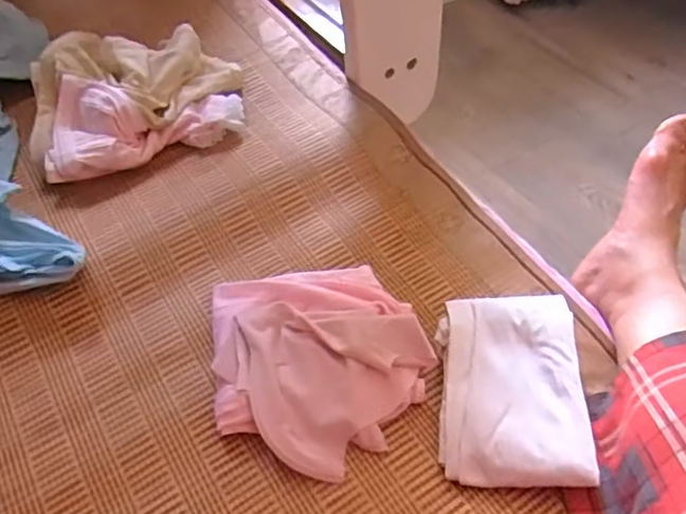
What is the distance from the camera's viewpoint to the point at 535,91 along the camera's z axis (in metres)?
1.494

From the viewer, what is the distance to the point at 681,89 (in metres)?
1.458

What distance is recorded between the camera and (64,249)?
561mm

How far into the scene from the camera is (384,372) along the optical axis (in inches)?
19.28

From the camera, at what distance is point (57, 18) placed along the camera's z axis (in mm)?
824

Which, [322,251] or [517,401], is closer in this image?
[517,401]

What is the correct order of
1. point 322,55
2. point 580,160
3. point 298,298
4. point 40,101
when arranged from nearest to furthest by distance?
point 298,298 < point 40,101 < point 322,55 < point 580,160

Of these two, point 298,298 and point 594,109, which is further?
point 594,109

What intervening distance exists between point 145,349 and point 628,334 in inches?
15.90

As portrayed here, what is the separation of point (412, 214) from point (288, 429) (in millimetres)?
251

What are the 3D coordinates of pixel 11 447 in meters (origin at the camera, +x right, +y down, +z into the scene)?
(-0.254, 0.146, 0.490)

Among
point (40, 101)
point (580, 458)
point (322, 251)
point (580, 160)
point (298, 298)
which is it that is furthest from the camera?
point (580, 160)

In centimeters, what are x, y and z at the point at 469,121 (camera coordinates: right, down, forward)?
(28.0, -30.1, 141.4)

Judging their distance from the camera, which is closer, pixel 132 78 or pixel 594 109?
pixel 132 78

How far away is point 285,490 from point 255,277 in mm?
193

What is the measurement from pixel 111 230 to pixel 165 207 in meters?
0.054

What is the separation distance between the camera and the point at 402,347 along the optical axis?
1.635 feet

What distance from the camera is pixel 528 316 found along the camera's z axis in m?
0.514

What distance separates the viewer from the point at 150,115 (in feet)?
2.150

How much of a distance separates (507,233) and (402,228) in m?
0.100

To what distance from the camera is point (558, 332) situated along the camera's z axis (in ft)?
1.639

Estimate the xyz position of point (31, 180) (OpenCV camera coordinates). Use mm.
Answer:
(-318, -78, 652)

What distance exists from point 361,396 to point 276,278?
5.41 inches
